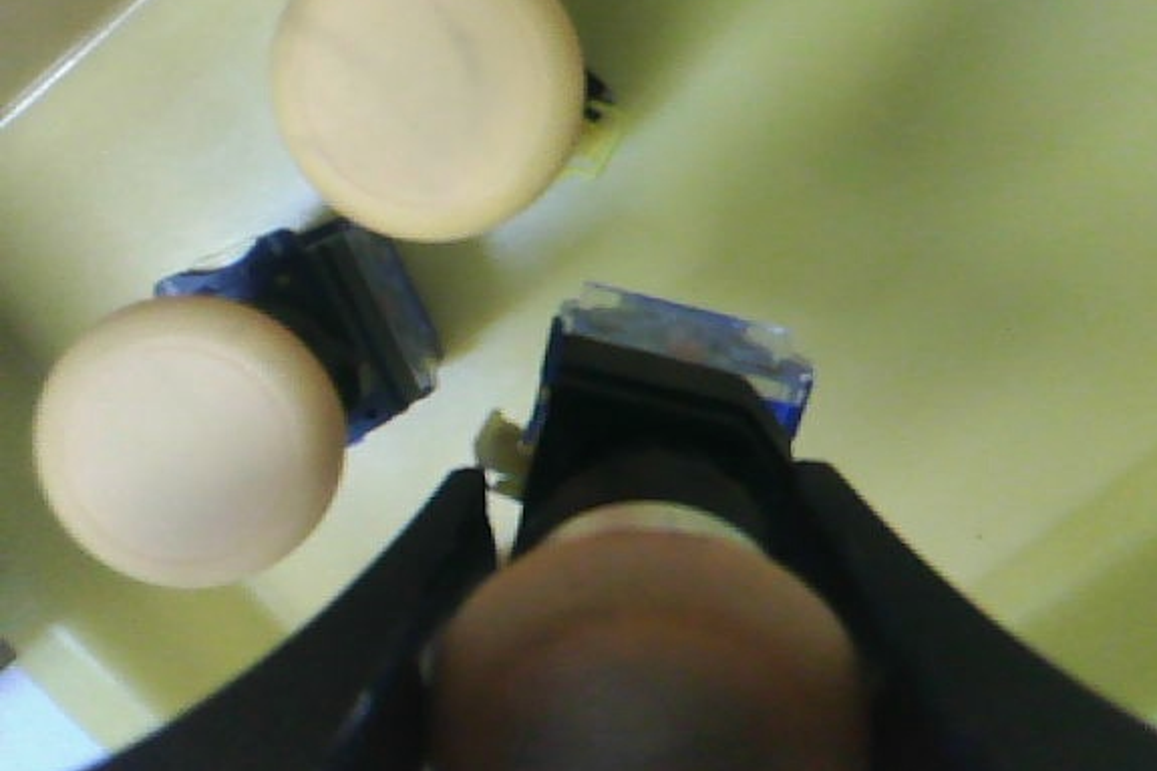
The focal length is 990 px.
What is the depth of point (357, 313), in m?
0.169
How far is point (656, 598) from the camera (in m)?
0.073
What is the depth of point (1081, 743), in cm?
6.4
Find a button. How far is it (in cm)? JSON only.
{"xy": [656, 651], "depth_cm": 7.1}
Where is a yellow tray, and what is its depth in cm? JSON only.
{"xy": [964, 156], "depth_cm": 20.0}
